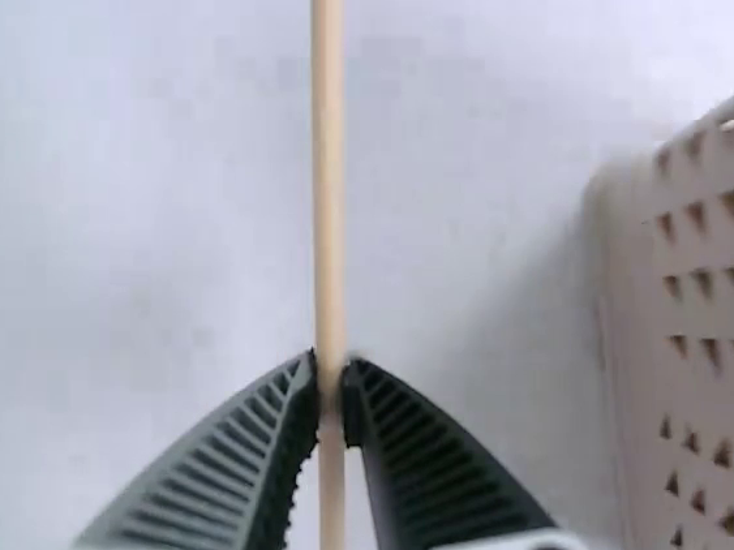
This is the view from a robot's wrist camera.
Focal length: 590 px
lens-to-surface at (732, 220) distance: 13.1cm.
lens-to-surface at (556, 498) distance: 20.4cm.
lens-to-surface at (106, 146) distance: 22.4cm.
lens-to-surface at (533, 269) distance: 21.1cm.
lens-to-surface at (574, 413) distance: 20.7cm.
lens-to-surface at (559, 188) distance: 21.3cm.
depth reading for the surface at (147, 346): 21.8cm.
